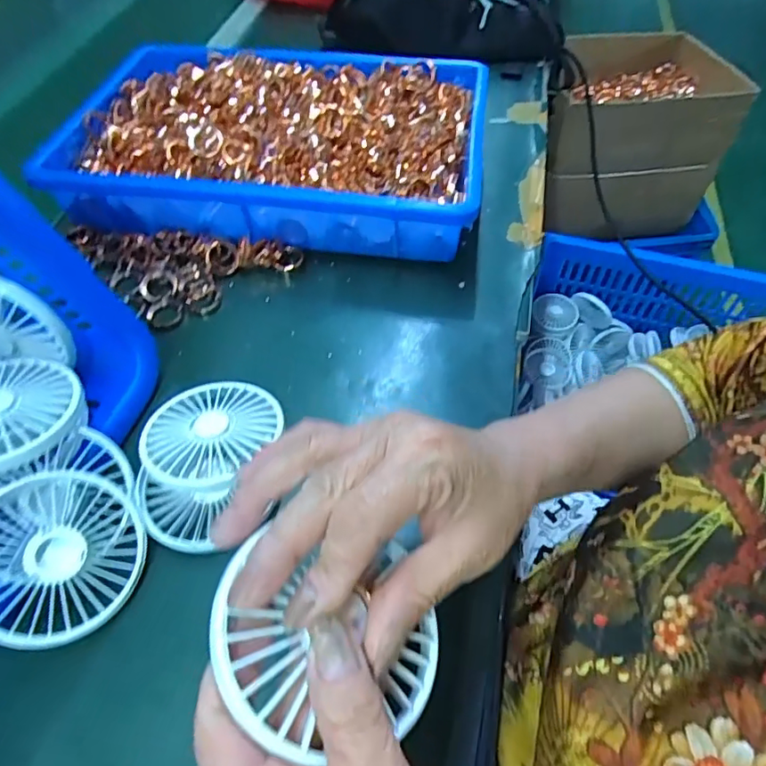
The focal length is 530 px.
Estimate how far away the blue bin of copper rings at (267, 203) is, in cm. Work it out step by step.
Edges: (23, 168), (482, 198)
Real size ~ 42.6 cm
Apparent size = sqrt((482 - 23)**2 + (198 - 168)**2) = 460 px
Depth = focal length * real size / apparent size = 530 * 42.6 / 460 = 49.1 cm
